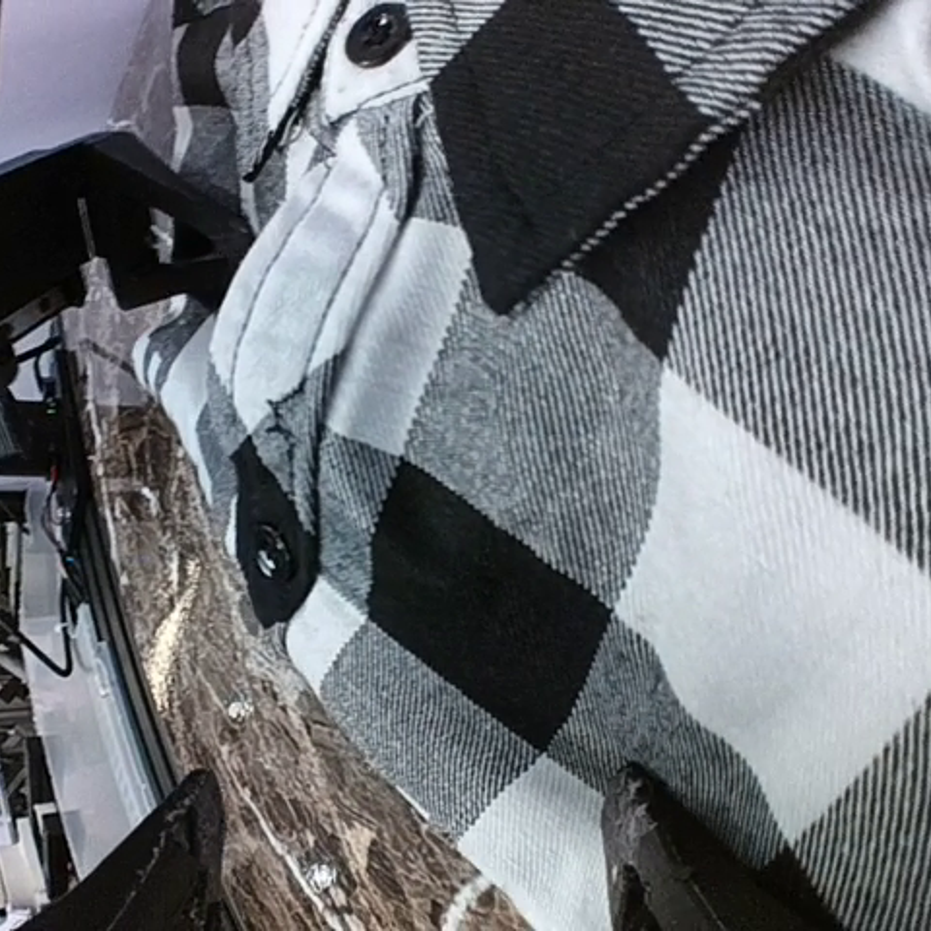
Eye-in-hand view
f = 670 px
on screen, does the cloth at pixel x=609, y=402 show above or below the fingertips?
above
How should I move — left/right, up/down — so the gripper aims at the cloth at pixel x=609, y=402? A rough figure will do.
right 0.03 m, up 0.06 m
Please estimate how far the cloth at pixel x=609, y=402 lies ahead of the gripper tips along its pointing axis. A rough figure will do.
about 0.02 m
